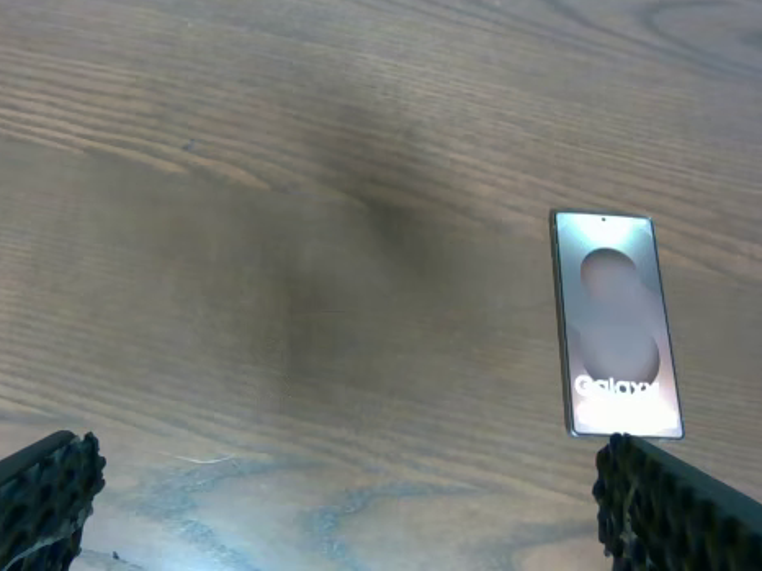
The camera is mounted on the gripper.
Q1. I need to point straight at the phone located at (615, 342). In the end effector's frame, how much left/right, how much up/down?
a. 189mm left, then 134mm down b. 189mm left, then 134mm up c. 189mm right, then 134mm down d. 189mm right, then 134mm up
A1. c

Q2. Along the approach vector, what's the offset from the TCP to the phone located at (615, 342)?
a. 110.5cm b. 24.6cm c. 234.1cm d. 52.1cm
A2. b

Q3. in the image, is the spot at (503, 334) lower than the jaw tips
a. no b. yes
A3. a

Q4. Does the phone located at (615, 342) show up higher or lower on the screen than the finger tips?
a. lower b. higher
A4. b

